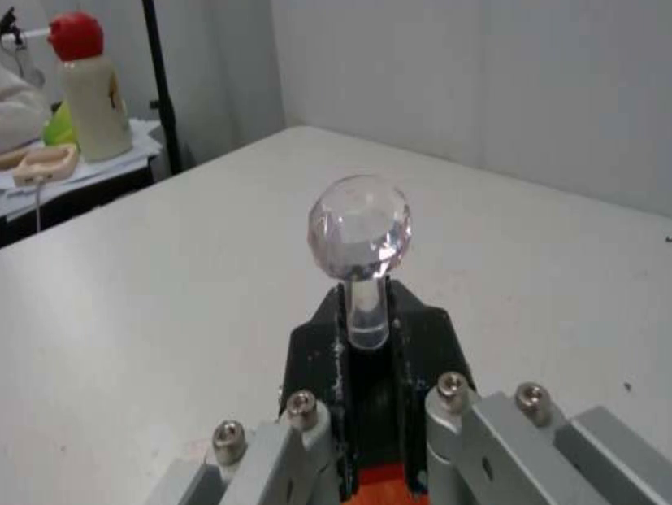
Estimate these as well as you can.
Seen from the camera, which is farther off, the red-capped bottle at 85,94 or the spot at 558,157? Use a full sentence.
Between the red-capped bottle at 85,94 and the spot at 558,157, the object deeper in the scene is the red-capped bottle at 85,94.
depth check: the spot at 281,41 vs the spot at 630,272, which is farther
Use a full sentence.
Between the spot at 281,41 and the spot at 630,272, the greater distance from the camera belongs to the spot at 281,41.
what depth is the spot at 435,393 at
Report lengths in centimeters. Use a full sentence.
The spot at 435,393 sits 9 cm from the camera.
